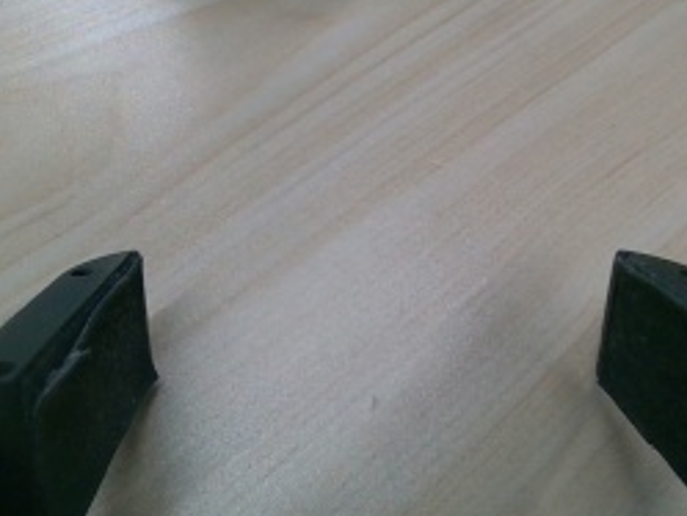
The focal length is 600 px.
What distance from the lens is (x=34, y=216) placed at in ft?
0.373

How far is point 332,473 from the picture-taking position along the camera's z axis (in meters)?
0.098

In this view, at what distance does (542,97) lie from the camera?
5.67 inches

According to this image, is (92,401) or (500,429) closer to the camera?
(92,401)

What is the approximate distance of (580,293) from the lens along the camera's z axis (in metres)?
0.119

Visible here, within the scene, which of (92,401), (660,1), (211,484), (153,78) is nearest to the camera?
(92,401)

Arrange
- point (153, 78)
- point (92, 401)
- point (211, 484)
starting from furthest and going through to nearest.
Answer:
point (153, 78), point (211, 484), point (92, 401)

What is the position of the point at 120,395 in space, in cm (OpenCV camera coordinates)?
(-3.0, 1.8, 7.8)

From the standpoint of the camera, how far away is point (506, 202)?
0.419 ft

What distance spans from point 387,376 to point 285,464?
23mm

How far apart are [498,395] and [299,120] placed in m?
0.071

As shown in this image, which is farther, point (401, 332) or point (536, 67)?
point (536, 67)

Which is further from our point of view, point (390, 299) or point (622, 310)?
point (390, 299)

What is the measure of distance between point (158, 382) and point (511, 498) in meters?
0.062

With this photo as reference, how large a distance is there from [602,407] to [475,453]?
25mm

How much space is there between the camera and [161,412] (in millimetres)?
99

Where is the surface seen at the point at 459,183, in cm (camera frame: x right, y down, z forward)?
(2.5, -1.6, 12.9)

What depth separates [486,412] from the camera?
0.105 meters

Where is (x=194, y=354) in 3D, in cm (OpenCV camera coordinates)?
(-2.6, 1.7, 10.5)

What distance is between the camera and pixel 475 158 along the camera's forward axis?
0.133 meters

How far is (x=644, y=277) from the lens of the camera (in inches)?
3.33

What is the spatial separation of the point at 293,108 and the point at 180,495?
83 mm

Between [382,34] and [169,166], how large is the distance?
6.4 cm
